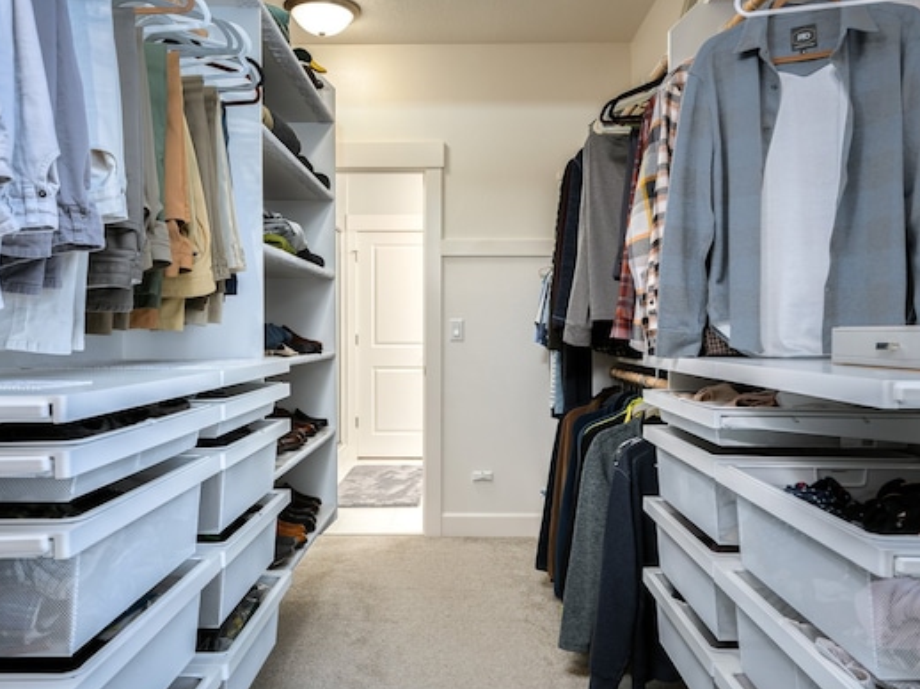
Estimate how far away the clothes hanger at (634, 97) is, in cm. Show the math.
Opposite edges: (597, 123), (668, 69)
Actual span ≈ 29.1 cm
Span in pixels = √((668 - 597)² + (123 - 69)²) = 89 px
Focal length ≈ 640 px
Distance = focal length × actual span / span in pixels = 640 × 29.1 / 89 = 209.3 cm
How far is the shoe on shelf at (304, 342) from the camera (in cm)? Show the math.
Opposite edges: (281, 327), (323, 346)
Actual span ≈ 17.1 cm
Span in pixels = √((323 - 281)² + (346 - 327)²) = 46 px
Distance = focal length × actual span / span in pixels = 640 × 17.1 / 46 = 237.9 cm
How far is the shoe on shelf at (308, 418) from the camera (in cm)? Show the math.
Opposite edges: (293, 413), (327, 426)
Actual span ≈ 14.8 cm
Span in pixels = √((327 - 293)² + (426 - 413)²) = 36 px
Distance = focal length × actual span / span in pixels = 640 × 14.8 / 36 = 263.1 cm
